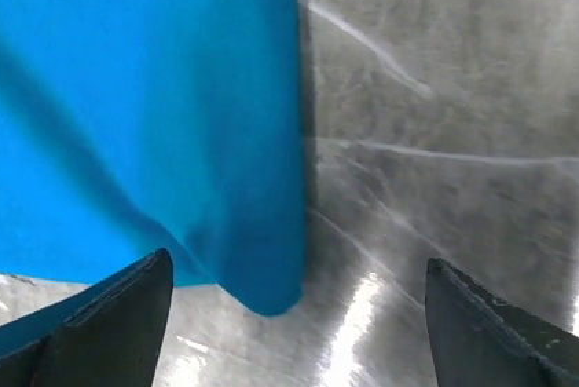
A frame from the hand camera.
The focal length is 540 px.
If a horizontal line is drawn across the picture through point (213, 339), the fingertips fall above it.
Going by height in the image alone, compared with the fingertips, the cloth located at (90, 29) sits higher.
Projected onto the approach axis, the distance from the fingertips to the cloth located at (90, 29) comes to 8 cm.
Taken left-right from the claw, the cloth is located 7 cm to the left.
